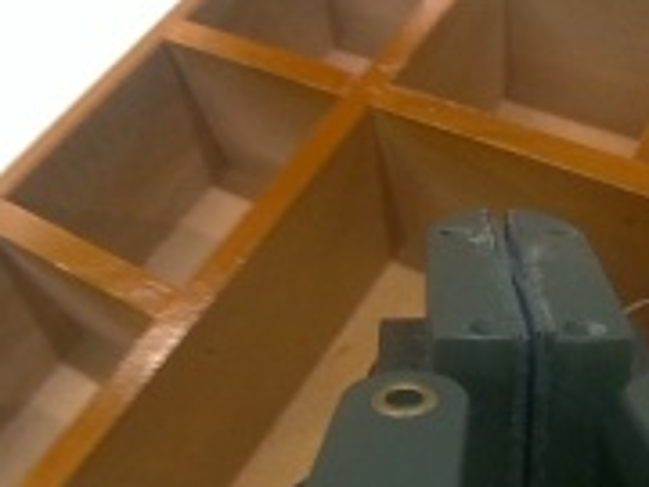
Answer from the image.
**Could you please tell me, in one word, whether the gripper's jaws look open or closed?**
Closed

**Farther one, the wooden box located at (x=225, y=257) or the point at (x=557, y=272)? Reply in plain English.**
The wooden box located at (x=225, y=257) sits farther back.

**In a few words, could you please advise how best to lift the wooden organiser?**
Hold it by opposite outer sides.

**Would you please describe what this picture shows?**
A dark grey-green gripper is positioned over a wooden tray divided into several compartments, with a bright white area at the upper left.

